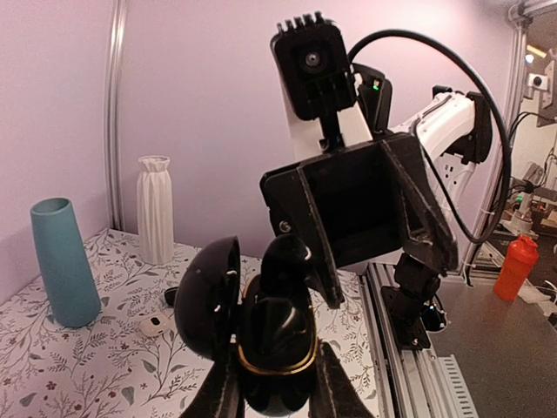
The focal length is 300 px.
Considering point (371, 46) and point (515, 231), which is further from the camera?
point (515, 231)

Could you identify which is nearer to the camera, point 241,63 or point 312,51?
point 312,51

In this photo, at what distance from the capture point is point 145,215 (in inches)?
23.43

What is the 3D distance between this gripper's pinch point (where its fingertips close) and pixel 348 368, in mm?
409

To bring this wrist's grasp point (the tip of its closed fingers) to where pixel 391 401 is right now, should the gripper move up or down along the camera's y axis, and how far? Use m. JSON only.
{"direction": "down", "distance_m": 0.244}

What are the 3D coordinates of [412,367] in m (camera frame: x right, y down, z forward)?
(0.235, 0.278, 0.420)

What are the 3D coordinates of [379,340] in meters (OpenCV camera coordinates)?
(0.192, 0.250, 0.484)

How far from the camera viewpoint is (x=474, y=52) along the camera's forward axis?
54.0 centimetres

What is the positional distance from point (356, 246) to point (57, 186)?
26.38 inches

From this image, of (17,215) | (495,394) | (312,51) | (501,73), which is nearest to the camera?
(312,51)

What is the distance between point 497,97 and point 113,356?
971 mm

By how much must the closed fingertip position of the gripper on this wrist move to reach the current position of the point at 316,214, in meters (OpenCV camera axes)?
(0.019, -0.047, 0.044)

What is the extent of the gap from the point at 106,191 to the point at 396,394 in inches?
33.17

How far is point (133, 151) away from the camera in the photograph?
0.741 m

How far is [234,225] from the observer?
0.770m

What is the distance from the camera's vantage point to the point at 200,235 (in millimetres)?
793

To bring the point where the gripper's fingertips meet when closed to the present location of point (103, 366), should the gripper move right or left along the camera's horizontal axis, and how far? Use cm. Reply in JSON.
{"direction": "left", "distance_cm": 26.4}

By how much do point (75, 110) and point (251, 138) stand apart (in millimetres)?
439

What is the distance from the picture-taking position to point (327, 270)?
111 mm

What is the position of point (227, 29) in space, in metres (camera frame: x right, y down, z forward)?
(-0.113, -0.412, 0.608)

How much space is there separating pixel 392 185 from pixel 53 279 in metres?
0.484

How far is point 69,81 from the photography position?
524mm

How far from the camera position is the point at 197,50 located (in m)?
0.634

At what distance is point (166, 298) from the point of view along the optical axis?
0.516m

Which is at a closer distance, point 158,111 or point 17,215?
point 17,215

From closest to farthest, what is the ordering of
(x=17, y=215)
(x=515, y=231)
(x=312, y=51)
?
(x=312, y=51) < (x=17, y=215) < (x=515, y=231)

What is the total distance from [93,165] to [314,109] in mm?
732
